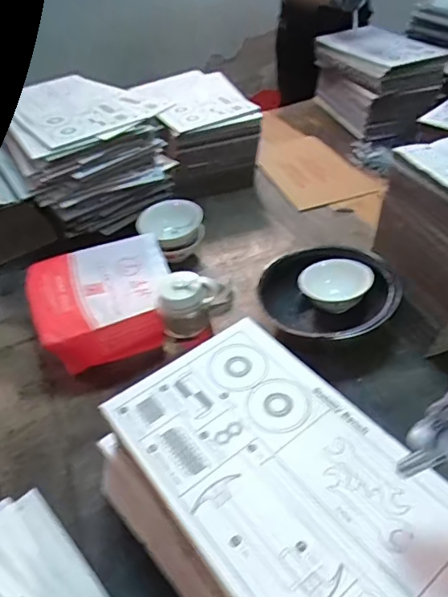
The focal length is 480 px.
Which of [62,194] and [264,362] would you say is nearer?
[264,362]

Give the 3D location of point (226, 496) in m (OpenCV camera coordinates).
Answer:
(0.003, 0.200, 0.482)

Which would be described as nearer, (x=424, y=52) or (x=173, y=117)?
(x=173, y=117)

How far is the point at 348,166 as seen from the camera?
1375 millimetres

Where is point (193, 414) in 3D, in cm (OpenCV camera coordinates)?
(-3.5, 13.5, 55.7)

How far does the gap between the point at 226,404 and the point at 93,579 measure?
25.0 cm

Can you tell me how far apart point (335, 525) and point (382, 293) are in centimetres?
49.8

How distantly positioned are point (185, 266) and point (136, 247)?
0.587ft

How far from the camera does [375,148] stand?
1.46 m

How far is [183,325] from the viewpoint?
77.3 cm

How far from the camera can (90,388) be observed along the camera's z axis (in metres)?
0.85

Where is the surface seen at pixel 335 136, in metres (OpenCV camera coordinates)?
(0.376, -0.550, 1.617)

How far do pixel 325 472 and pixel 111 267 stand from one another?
1.939ft

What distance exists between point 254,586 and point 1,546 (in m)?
0.26

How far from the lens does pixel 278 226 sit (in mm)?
1188

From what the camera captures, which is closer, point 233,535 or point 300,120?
point 233,535

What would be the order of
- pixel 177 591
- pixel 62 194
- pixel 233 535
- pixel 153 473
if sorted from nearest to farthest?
pixel 233 535
pixel 153 473
pixel 177 591
pixel 62 194

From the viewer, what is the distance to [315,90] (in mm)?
1840

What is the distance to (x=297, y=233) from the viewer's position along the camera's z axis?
1.15 meters

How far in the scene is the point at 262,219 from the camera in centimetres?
124.9

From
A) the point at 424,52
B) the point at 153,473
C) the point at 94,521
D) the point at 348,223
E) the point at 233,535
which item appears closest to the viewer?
the point at 233,535

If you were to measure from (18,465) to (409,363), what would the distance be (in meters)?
0.67

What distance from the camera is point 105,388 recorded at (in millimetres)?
839
